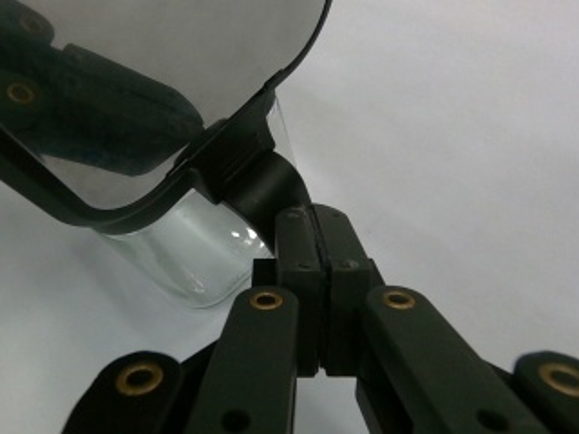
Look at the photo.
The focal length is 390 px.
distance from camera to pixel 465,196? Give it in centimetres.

16.8 centimetres

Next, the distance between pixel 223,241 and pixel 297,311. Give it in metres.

0.118 metres

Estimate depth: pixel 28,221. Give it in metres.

0.213 metres

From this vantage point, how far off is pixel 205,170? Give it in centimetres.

8.9 centimetres

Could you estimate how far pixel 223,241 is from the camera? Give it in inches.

7.1 inches

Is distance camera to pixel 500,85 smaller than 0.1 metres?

No

